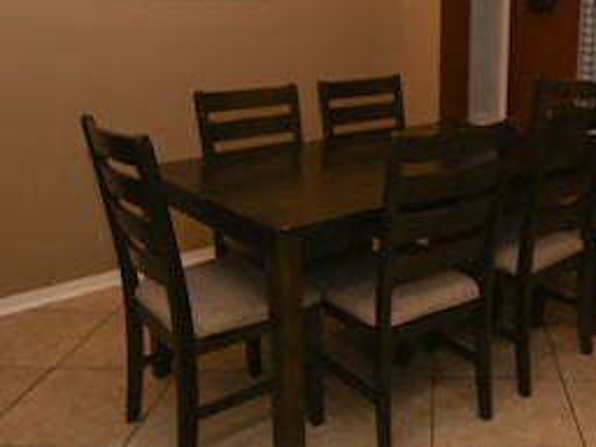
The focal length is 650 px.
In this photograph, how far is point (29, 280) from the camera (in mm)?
3060

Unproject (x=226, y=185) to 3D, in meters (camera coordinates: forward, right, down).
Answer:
(2.01, -0.19, -0.12)

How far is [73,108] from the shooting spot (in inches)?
116

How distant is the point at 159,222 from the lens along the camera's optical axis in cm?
165

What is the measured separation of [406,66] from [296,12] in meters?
0.78

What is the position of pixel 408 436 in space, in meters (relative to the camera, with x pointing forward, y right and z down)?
(2.02, 0.35, 0.64)

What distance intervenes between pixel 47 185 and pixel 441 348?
179cm

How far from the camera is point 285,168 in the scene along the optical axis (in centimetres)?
219

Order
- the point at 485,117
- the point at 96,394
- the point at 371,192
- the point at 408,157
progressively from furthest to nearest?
the point at 485,117 → the point at 96,394 → the point at 371,192 → the point at 408,157

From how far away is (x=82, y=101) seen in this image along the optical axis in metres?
2.94

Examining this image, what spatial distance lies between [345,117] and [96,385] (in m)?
1.33

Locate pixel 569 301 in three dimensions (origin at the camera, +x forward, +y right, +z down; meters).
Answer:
(2.34, 1.02, 0.29)

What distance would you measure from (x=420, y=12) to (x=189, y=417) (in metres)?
2.63

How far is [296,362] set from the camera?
171 centimetres

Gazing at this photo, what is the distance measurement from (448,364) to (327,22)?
1952 mm

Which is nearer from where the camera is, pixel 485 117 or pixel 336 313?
pixel 336 313

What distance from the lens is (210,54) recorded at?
3.16 metres

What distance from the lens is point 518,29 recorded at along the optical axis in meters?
3.84

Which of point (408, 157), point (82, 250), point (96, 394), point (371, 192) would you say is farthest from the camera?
point (82, 250)

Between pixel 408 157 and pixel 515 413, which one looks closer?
pixel 408 157

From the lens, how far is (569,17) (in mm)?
3567

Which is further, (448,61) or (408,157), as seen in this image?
(448,61)

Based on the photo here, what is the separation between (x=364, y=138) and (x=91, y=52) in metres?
1.23
